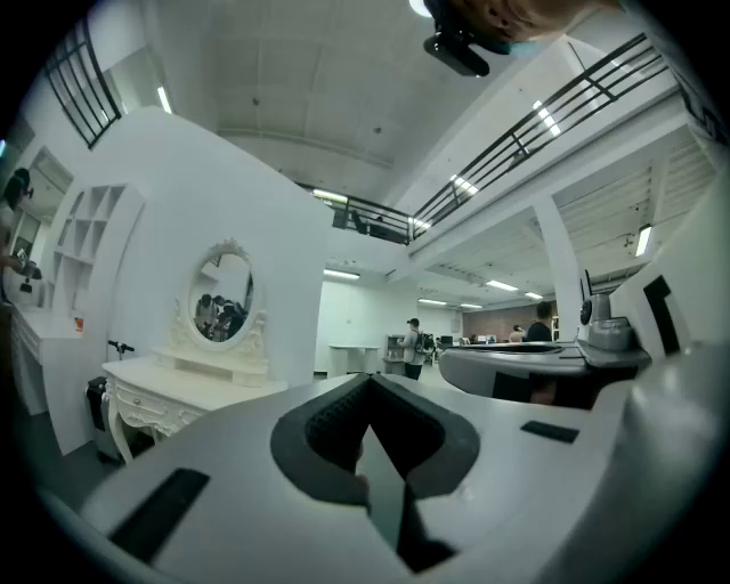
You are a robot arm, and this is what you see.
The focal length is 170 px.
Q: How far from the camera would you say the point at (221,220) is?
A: 0.92 m
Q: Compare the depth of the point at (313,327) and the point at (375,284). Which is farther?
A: the point at (375,284)
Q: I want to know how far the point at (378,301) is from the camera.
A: 4.17 m
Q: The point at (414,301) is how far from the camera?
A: 4.57 m
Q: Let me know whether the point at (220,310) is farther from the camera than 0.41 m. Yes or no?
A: yes
